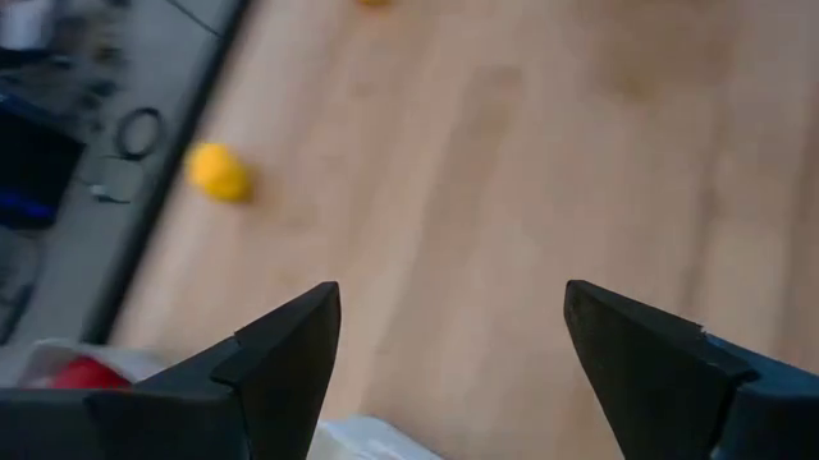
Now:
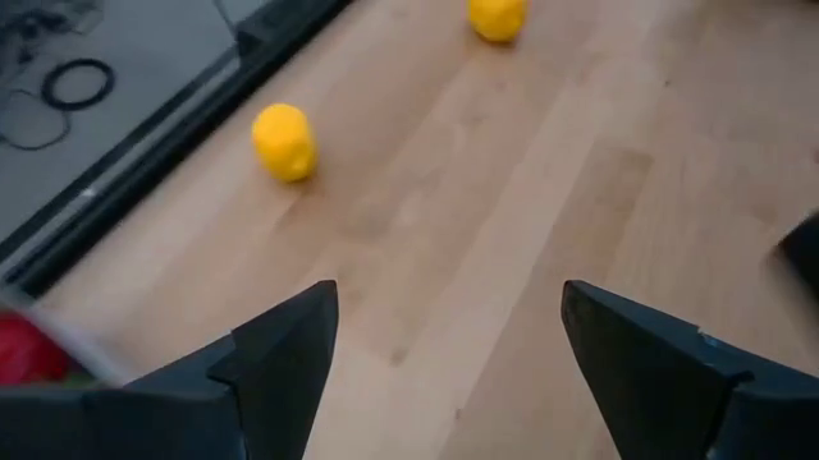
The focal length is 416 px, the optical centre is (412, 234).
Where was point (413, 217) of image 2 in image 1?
[325, 204]
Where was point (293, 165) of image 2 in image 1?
[225, 193]
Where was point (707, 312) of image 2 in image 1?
[573, 216]
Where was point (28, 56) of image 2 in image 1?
[98, 125]
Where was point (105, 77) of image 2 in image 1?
[156, 121]
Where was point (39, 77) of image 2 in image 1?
[111, 139]
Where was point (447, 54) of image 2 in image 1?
[333, 35]
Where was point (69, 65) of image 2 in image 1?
[127, 121]
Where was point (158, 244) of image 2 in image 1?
[163, 280]
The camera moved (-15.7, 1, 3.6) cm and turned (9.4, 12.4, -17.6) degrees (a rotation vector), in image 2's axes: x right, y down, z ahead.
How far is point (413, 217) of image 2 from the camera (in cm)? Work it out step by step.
Same point in image 1: (325, 204)
Lens distortion: small
With the camera's turn undone = (325, 204) rotated by (-9.4, -12.4, 17.6) degrees = (230, 231)
Parallax in x = 230 − 413 = -183 px
Pixels from centre = 230 − 412 = -182 px
Depth = (focal length × move right − pixels from centre × move ahead) ÷ parallax = (416 × (-15.7) − (-182) × 3.6) ÷ (-183) = (-6531.2 − (-655.2)) ÷ (-183) = -5876 ÷ (-183) = 32.1 cm
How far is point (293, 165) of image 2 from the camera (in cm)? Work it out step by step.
Same point in image 1: (225, 193)
Lens distortion: small
With the camera's turn undone = (225, 193) rotated by (-9.4, -12.4, 17.6) degrees = (122, 184)
Parallax in x = 122 − 293 = -171 px
Pixels from centre = 122 − 412 = -290 px
Depth = (focal length × move right − pixels from centre × move ahead) ÷ parallax = (416 × (-15.7) − (-290) × 3.6) ÷ (-171) = (-6531.2 − (-1044)) ÷ (-171) = -5487.2 ÷ (-171) = 32.1 cm
